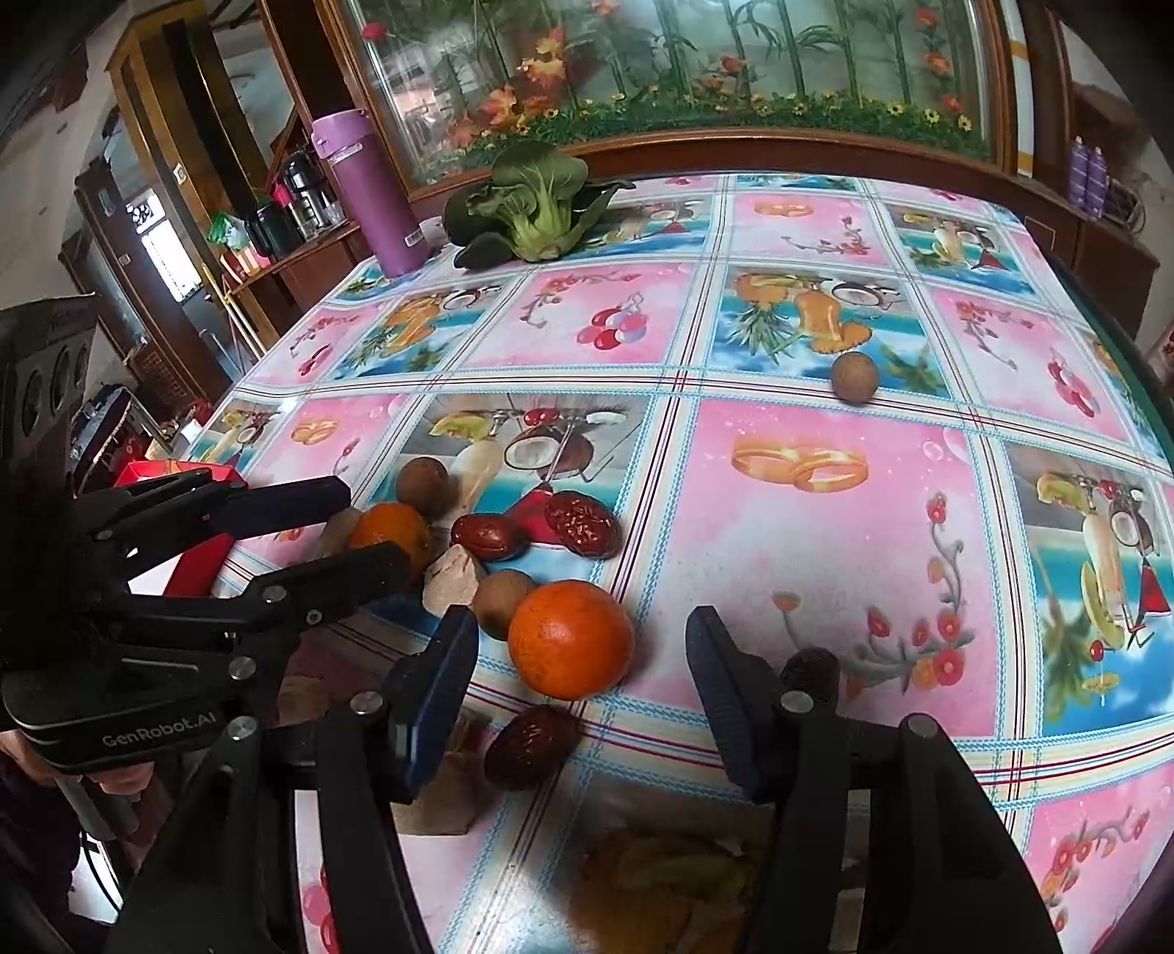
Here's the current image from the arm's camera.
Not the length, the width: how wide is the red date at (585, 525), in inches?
0.7
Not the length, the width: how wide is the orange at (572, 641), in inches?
1.3
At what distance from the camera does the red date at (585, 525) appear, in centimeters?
14.8
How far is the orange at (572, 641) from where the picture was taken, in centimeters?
10.7
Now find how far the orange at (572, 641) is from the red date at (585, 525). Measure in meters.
0.049
